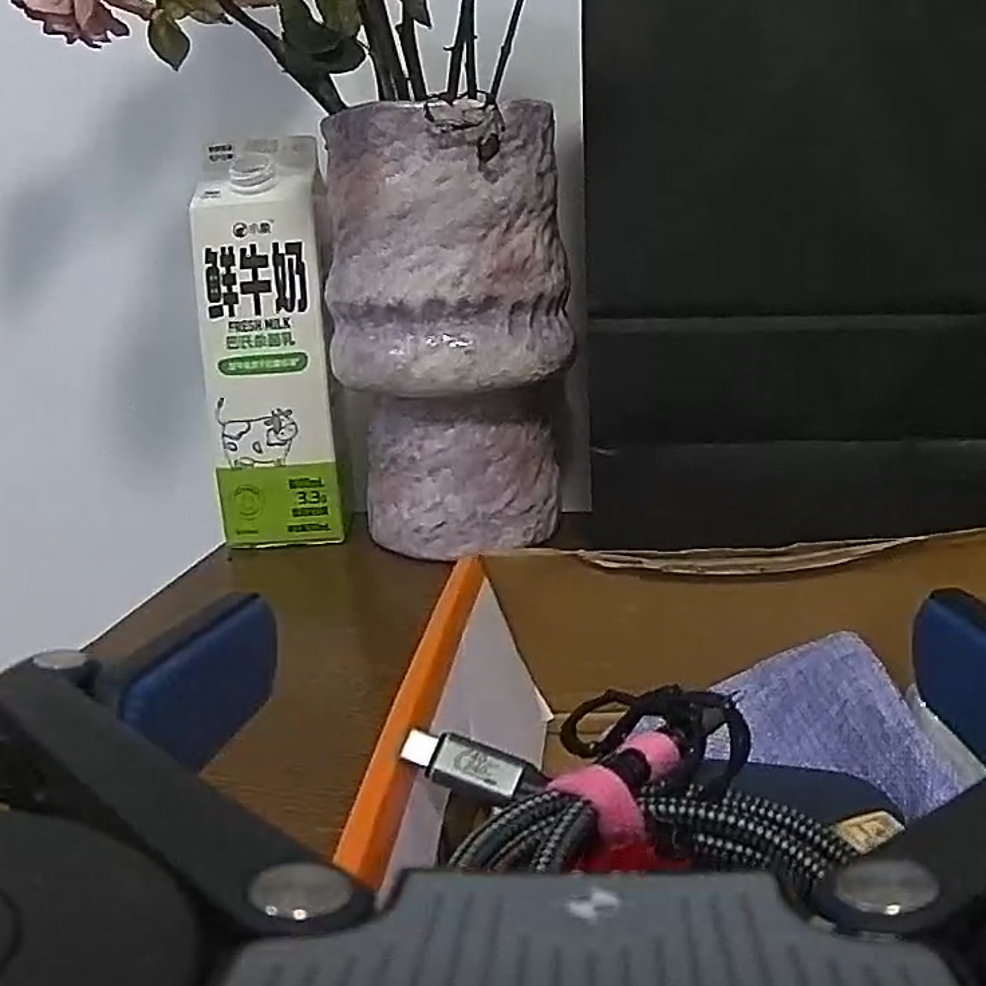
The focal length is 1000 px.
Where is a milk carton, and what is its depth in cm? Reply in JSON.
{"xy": [257, 261], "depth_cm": 53.2}
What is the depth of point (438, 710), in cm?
23.8
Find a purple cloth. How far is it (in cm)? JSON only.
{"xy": [823, 703], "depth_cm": 29.6}
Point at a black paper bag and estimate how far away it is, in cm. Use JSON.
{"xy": [831, 129], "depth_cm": 47.2}
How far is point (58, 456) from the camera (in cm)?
68.6
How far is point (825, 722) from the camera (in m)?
0.29
